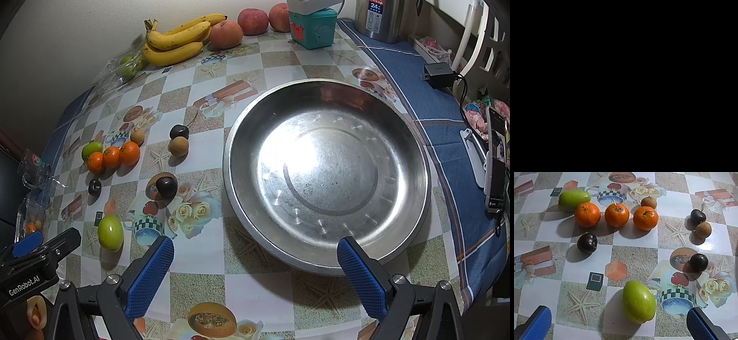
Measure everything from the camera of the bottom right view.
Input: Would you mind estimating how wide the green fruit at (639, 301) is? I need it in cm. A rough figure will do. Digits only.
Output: 4
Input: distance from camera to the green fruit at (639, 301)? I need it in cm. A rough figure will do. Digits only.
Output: 17
